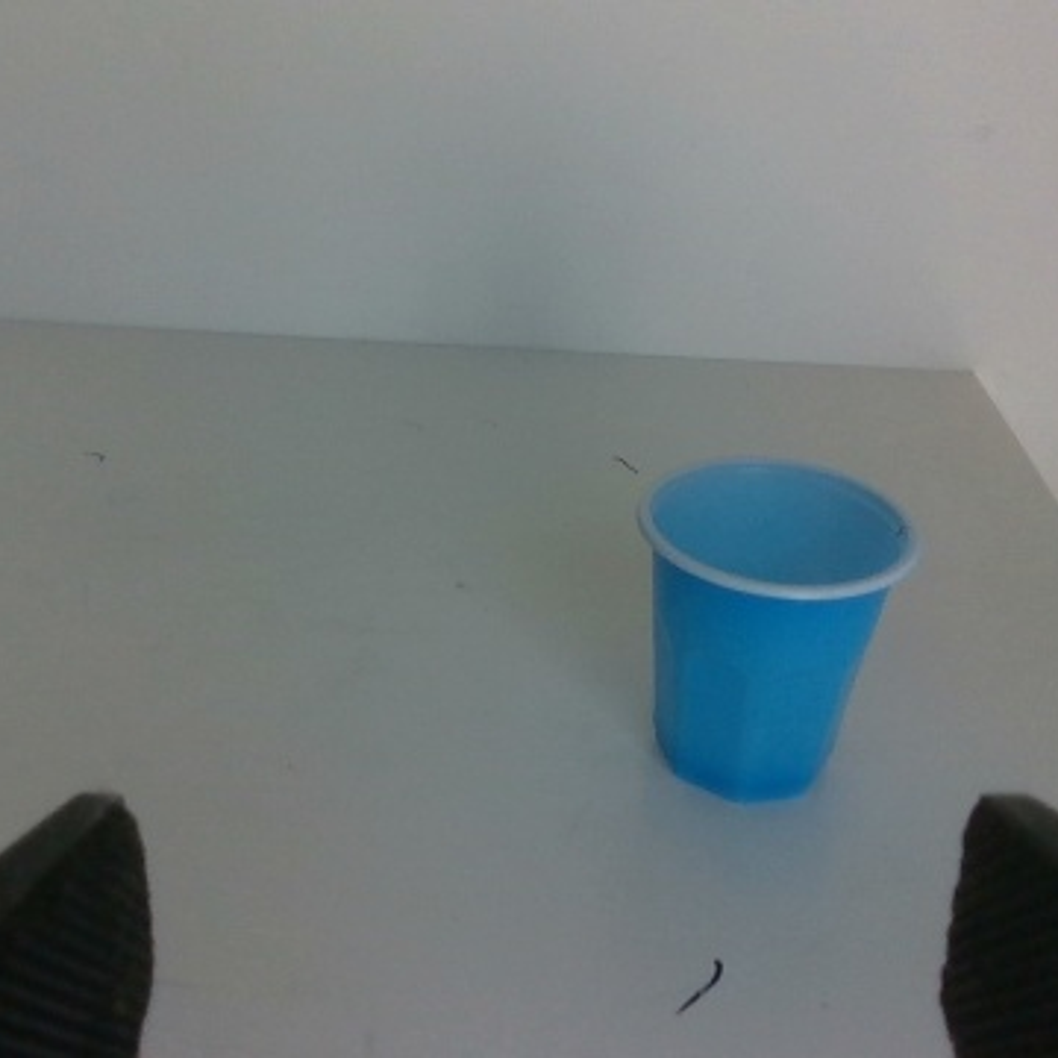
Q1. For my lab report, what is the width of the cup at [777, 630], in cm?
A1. Something like 5.6 centimeters.

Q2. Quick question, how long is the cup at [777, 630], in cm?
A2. close to 9.2 centimeters

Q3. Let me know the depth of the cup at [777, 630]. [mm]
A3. Approximately 326 millimeters.

